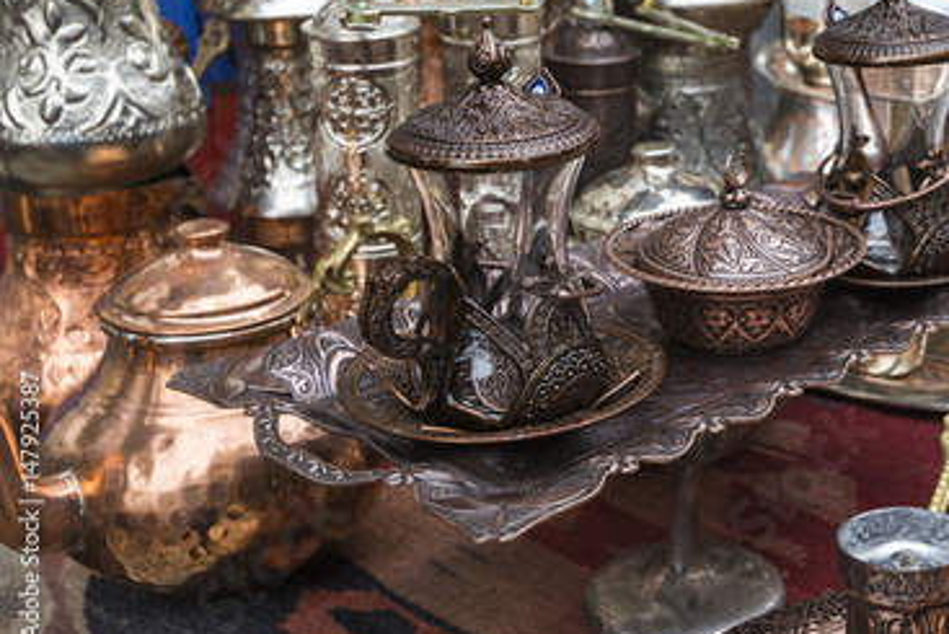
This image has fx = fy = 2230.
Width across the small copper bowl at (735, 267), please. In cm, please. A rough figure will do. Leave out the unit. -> 9
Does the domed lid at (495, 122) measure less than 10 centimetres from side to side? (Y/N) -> Y.
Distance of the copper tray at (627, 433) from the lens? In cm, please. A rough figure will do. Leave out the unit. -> 77
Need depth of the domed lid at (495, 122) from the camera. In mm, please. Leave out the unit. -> 747
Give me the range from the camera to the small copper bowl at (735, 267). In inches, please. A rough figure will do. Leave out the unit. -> 32
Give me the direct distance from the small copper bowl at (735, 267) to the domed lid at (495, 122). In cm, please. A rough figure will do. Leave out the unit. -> 12
